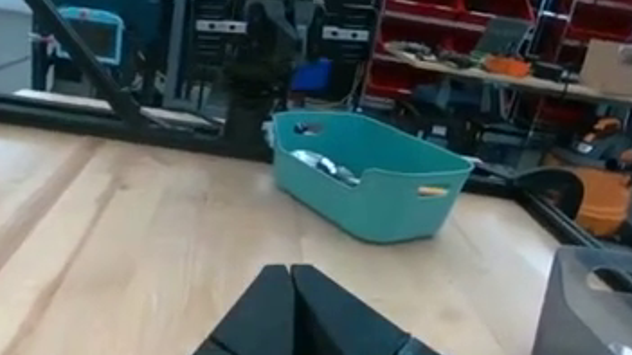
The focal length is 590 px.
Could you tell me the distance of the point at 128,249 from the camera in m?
0.410

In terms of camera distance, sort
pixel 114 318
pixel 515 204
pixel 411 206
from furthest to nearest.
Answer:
pixel 515 204, pixel 411 206, pixel 114 318

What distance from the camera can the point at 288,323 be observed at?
0.079 metres

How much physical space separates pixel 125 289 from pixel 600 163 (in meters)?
3.211

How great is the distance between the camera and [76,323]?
32.5 cm

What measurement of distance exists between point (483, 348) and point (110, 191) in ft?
1.034

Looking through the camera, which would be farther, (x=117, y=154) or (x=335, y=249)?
(x=117, y=154)

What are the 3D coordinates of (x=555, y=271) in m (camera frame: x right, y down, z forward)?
(0.162, 0.065, 0.427)

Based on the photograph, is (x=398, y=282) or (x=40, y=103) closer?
(x=398, y=282)

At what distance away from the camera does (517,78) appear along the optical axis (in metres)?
3.079

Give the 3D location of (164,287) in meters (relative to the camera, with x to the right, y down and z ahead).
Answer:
(-0.102, 0.074, 0.380)

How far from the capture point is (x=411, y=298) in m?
0.441

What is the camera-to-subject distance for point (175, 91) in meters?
0.729

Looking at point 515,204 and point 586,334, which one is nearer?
point 586,334

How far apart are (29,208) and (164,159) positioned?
0.166 m

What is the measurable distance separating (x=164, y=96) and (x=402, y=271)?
0.399 m

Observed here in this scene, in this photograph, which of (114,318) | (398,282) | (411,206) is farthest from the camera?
(411,206)

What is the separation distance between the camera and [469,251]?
53.8 cm

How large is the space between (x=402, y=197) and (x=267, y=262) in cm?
14.4

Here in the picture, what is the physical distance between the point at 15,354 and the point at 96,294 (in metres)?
0.070

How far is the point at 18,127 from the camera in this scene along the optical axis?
1.870ft

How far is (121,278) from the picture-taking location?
37.6 cm

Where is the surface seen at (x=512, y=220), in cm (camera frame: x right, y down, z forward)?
(19.6, 4.4, 62.8)
